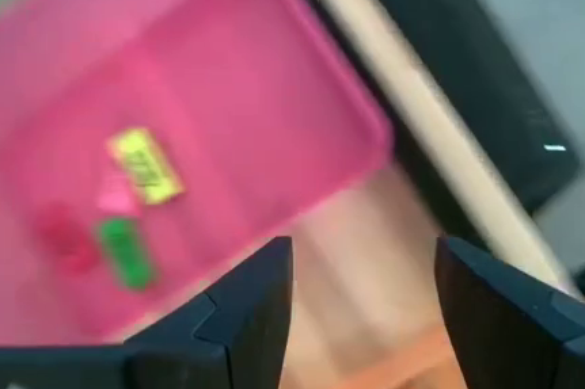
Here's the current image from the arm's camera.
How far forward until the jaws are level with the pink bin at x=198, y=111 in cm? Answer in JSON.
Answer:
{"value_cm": 19.1}
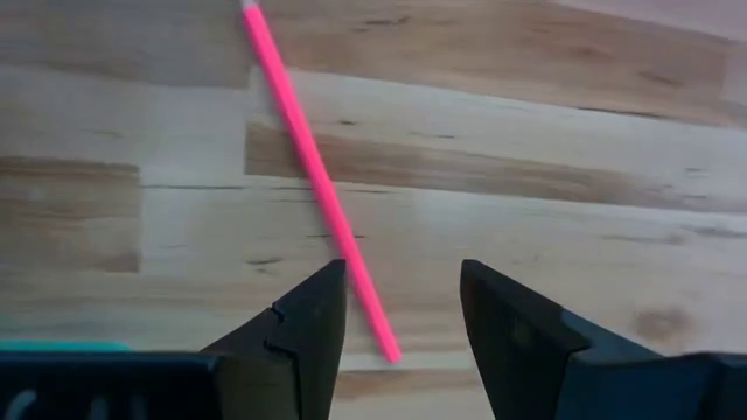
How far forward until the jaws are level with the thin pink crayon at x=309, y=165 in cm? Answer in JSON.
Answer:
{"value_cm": 6.0}
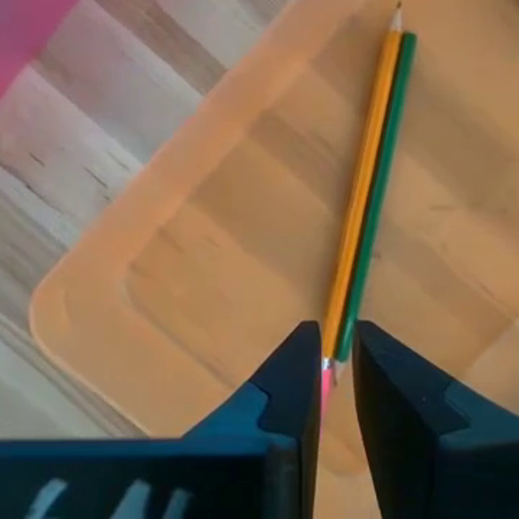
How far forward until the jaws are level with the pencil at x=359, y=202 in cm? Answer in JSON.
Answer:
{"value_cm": 13.0}
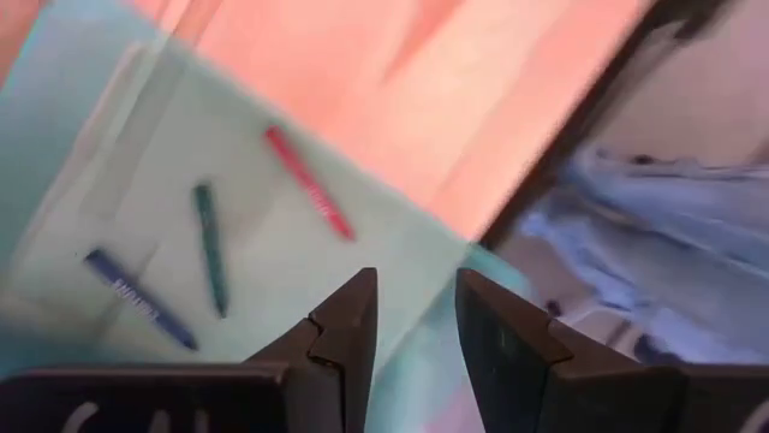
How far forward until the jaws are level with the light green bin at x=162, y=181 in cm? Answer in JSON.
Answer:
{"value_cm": 11.7}
